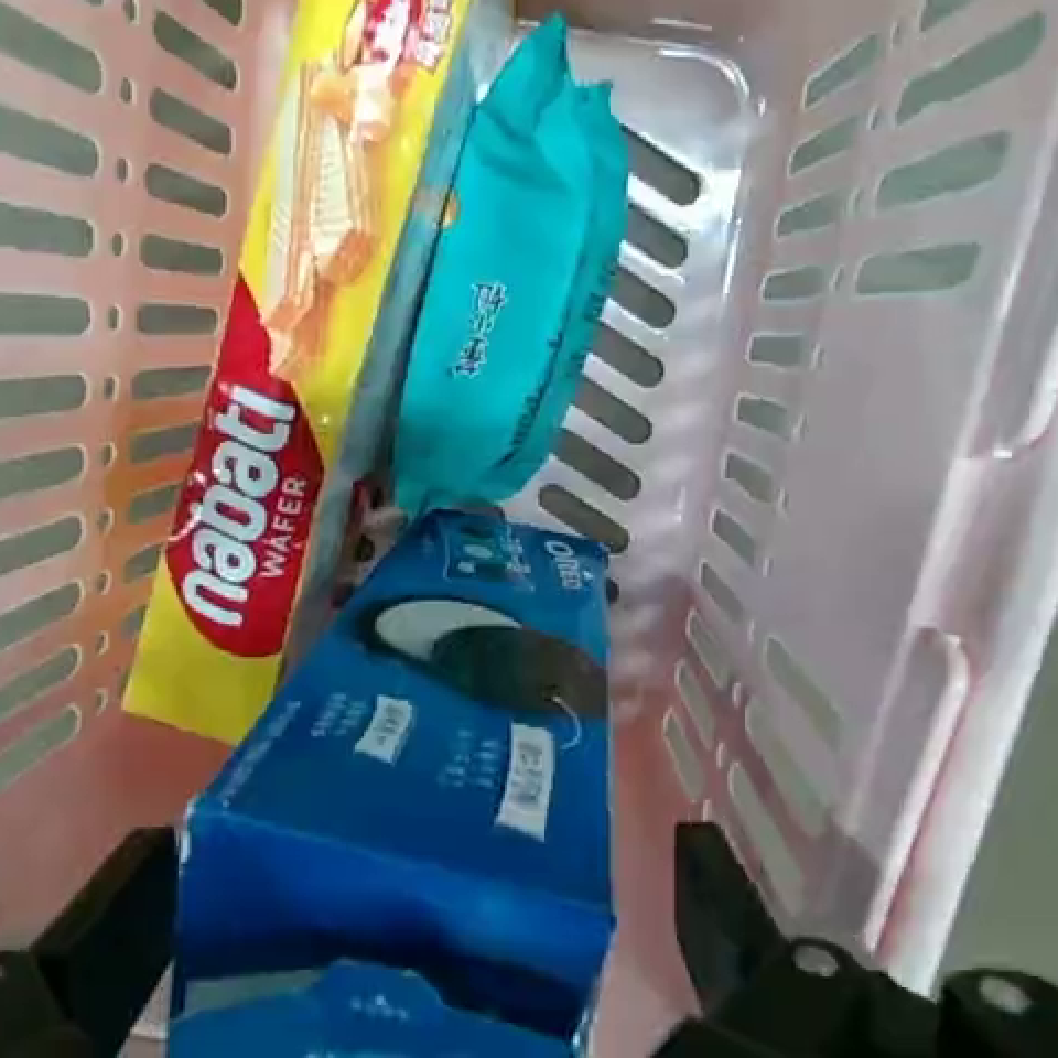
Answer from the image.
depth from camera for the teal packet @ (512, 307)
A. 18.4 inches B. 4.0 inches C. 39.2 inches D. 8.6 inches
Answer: D
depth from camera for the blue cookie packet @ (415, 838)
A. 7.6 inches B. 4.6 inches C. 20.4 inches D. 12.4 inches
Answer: B
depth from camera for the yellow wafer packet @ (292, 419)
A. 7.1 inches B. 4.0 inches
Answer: A
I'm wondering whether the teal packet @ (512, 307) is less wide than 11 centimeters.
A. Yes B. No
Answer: A
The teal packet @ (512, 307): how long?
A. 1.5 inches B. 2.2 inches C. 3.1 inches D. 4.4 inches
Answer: D
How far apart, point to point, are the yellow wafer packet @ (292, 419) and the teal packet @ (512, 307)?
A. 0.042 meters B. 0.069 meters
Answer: B
